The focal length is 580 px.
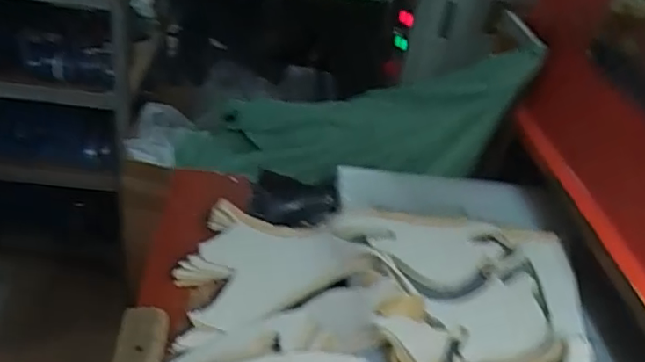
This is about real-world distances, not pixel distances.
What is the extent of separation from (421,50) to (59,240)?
3.842 feet

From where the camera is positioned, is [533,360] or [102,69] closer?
[533,360]

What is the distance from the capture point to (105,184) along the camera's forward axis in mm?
1701

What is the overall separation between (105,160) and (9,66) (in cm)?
36.2

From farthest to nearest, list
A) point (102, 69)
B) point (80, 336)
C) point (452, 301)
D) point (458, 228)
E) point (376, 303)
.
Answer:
point (80, 336), point (102, 69), point (458, 228), point (452, 301), point (376, 303)

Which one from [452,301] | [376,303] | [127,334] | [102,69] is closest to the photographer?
[127,334]

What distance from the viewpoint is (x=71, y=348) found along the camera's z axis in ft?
5.403

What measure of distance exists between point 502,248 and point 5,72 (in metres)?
1.300

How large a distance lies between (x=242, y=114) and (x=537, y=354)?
69.3 cm

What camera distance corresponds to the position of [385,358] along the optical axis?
581 millimetres

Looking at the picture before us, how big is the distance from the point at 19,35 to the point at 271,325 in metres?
1.145

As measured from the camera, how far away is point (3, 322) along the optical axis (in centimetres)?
162.2

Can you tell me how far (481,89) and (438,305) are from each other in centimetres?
37.4

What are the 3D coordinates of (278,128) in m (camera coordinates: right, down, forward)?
(-0.079, -0.094, 1.030)

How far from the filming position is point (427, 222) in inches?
30.17

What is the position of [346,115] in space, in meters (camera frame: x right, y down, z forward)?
(0.041, -0.110, 0.970)

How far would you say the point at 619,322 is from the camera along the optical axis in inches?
26.63

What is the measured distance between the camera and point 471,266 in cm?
71.4

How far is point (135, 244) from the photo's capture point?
67.88 inches

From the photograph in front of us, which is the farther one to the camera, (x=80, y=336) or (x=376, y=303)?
(x=80, y=336)

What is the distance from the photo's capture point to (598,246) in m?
0.731

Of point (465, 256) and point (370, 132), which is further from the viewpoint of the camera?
point (370, 132)

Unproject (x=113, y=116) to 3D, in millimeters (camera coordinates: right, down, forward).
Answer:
(-564, -174, 1554)
